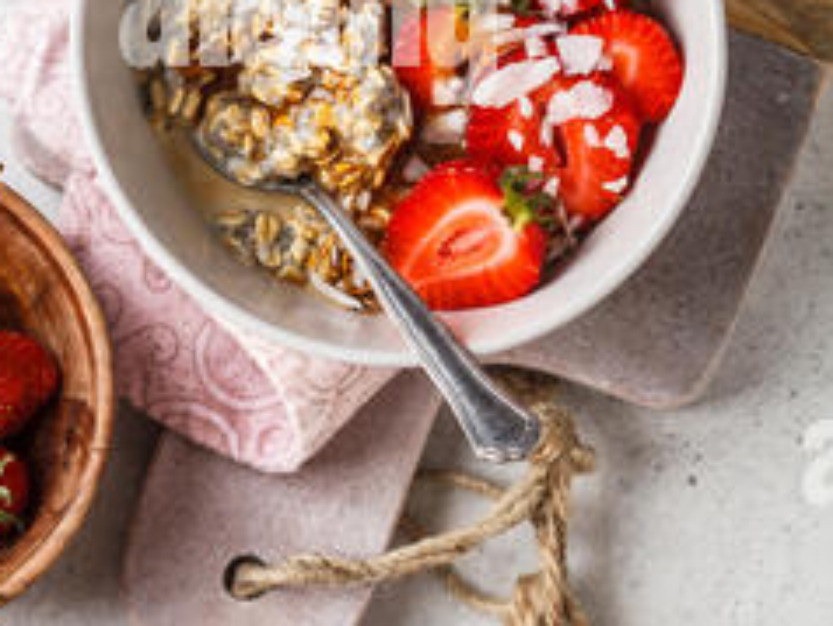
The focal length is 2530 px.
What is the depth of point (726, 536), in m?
0.715
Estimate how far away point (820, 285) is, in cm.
71.1
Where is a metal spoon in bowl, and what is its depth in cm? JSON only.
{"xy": [418, 326], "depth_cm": 59.2}
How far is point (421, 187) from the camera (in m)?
0.608
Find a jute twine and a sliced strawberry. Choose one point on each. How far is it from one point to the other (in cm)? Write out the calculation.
Jute twine: at (519, 610), depth: about 69.7 cm
Sliced strawberry: at (467, 239), depth: about 60.3 cm
Gap across the image: about 11.1 cm
Depth gap = 69.7 - 60.3 = 9.4 cm
Distance = sqrt(gap across the image^2 + depth gap^2) = sqrt(11.1^2 + 9.4^2) = 14.5 cm
